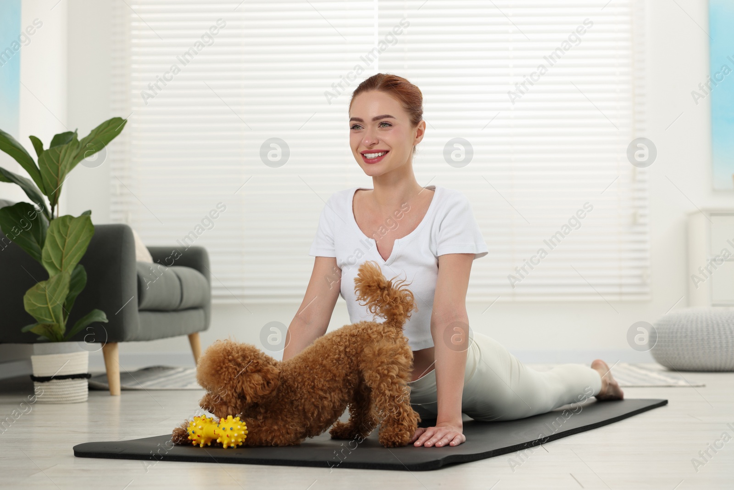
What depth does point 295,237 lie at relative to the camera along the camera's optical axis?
171 inches

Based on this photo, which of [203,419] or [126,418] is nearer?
[203,419]

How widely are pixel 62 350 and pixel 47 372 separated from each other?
0.10 meters

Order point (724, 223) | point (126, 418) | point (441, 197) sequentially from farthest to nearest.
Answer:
point (724, 223), point (126, 418), point (441, 197)

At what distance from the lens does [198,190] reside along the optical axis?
172 inches

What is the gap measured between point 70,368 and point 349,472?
1.67m

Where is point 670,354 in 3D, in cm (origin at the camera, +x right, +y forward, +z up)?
(161, 351, -58)

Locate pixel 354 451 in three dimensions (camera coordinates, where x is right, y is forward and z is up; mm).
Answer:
(-26, 1406, -437)

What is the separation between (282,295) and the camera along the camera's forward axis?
4312 mm

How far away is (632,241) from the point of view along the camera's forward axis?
4.30 metres

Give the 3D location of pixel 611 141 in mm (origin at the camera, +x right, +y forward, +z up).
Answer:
(1607, 4367, 682)

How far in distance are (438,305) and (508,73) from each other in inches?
126

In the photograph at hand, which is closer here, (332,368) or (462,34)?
(332,368)

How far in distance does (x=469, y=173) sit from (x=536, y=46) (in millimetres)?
961

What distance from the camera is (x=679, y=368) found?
3.52 metres

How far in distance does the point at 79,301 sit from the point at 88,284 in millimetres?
81

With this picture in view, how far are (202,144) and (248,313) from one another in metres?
1.16

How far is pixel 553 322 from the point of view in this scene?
4285 millimetres

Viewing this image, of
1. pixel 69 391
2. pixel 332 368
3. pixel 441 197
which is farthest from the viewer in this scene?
pixel 69 391

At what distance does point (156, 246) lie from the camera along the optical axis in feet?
13.2

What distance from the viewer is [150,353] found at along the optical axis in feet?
14.0

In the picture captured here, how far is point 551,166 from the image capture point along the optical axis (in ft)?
14.3

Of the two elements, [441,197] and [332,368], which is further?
[441,197]
